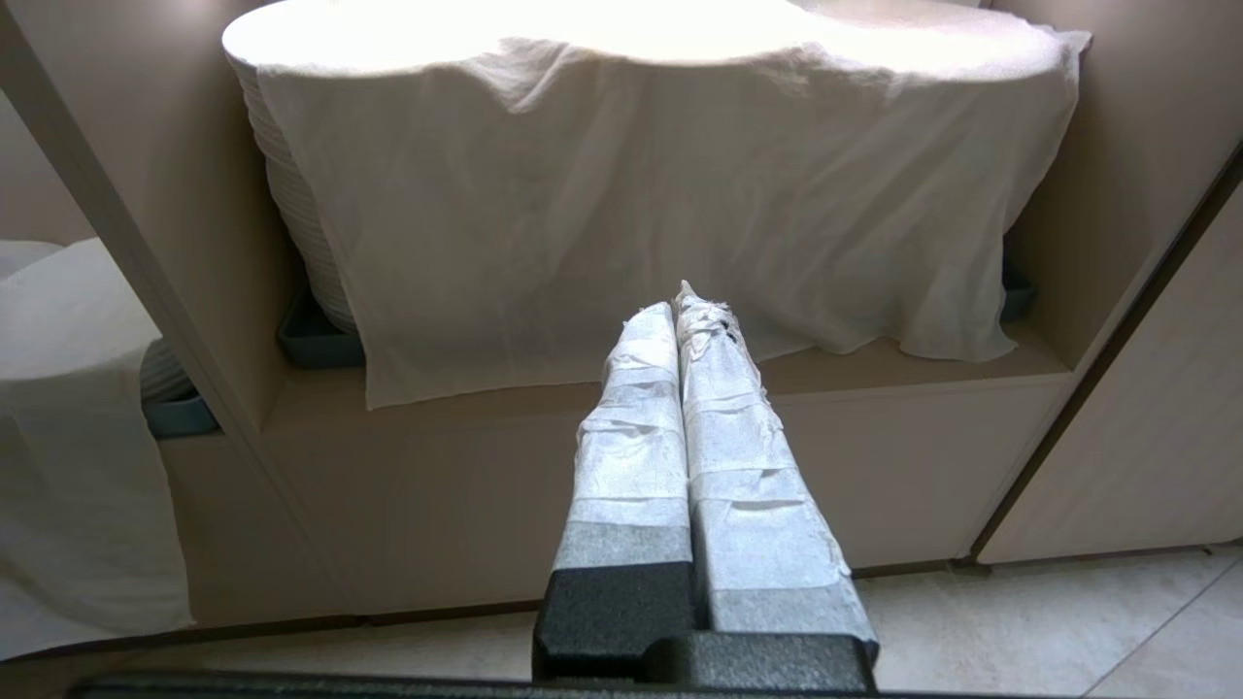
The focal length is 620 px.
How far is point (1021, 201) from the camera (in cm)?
61.3
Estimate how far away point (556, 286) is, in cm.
61.9
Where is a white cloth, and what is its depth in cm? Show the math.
Pixel: (92, 564)
Endpoints: (51, 255), (96, 639)
Apparent span = sqrt((96 - 51)^2 + (639 - 255)^2) = 387 px
Physical span ≈ 42.6 cm
Distance = focal length * physical span / apparent span = 620 * 42.6 / 387 = 68.2 cm
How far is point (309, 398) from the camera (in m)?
0.628
